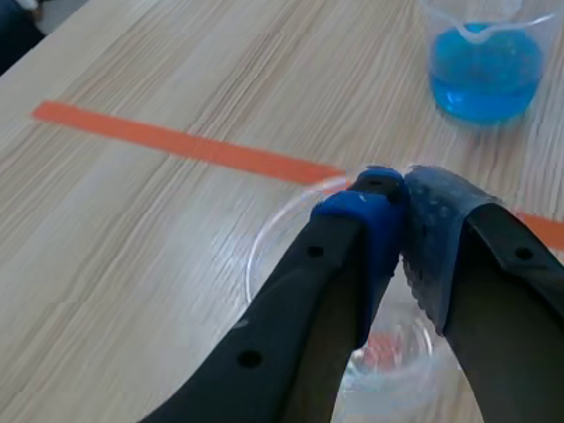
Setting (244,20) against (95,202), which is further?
(244,20)

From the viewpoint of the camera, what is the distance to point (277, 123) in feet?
1.32

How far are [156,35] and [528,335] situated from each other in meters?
0.49

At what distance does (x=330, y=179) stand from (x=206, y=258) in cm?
9.3

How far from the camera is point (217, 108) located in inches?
16.66

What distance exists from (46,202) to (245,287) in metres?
0.16

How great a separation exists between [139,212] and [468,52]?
23.0cm

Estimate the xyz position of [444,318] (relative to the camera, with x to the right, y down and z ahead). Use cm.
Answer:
(3.0, 2.0, 10.0)

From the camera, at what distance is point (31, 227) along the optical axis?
376 mm

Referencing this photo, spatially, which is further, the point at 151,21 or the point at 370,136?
the point at 151,21

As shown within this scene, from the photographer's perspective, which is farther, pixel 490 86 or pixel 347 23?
pixel 347 23

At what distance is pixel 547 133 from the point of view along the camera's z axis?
353mm

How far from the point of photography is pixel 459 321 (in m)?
0.09

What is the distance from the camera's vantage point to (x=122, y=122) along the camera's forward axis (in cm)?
42.9

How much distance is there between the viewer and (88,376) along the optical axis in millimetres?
301

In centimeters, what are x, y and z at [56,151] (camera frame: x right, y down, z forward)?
(-16.2, -4.3, 41.9)

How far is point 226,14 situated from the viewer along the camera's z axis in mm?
507

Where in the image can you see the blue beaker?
(493,37)
